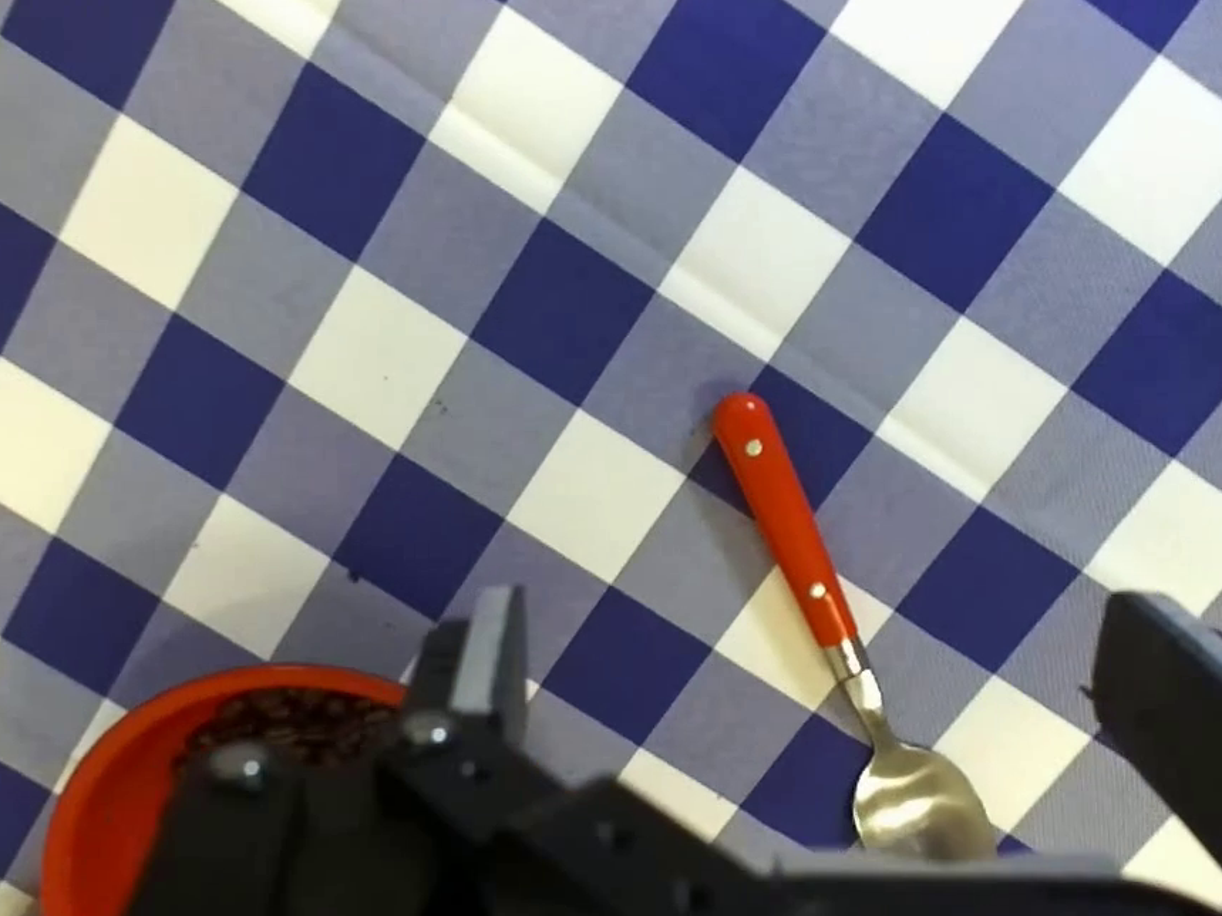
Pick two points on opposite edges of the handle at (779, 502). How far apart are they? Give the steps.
True size: about 8.9 cm
Opposite edges: (729, 396), (846, 642)
Size in pixels = sqrt((846 - 729)^2 + (642 - 396)^2) = 272 px
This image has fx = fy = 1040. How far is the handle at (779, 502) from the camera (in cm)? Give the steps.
Depth = focal length * true size / size in pixels = 1040 * 8.9 / 272 = 34.0 cm
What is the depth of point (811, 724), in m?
0.35
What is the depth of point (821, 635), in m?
0.34
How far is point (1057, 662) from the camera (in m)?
0.35
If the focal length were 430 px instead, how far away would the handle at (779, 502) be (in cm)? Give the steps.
Depth = focal length * true size / size in pixels = 430 * 8.9 / 272 = 14.1 cm
